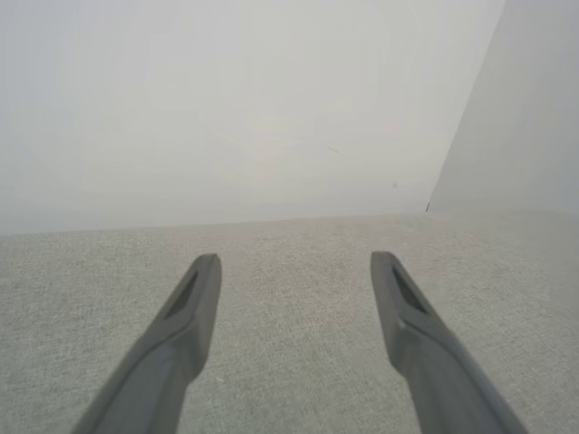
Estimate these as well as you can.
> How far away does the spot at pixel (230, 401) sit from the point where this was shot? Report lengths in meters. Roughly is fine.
about 0.18 meters
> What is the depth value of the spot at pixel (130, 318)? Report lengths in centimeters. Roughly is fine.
about 22 centimeters
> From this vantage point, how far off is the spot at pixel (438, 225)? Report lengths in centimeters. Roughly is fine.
about 42 centimeters
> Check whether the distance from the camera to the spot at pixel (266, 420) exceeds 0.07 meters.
yep
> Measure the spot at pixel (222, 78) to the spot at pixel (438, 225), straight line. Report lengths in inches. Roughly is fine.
about 13 inches
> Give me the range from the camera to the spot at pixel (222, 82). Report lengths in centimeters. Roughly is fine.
about 48 centimeters
